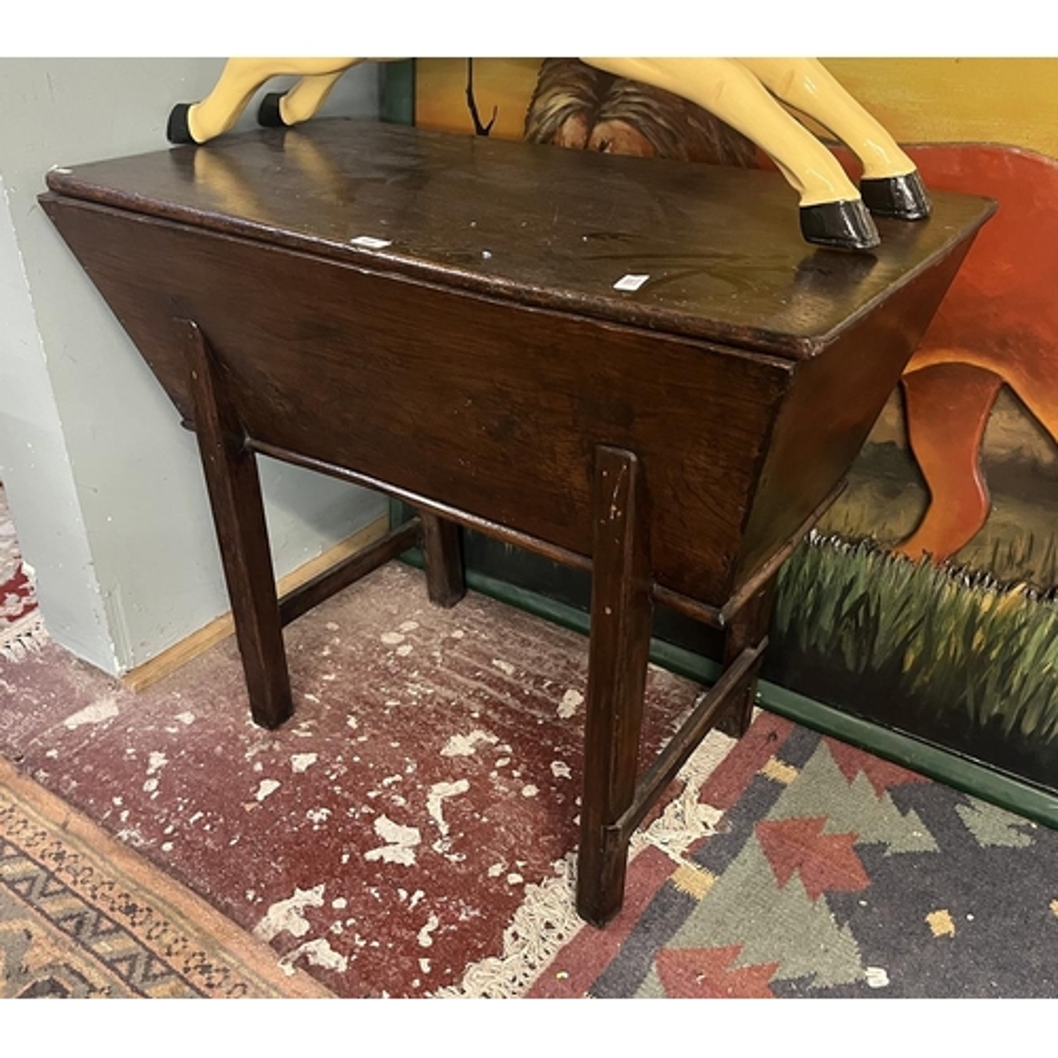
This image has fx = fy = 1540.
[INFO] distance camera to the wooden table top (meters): 1.64
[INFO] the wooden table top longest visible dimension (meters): 1.00
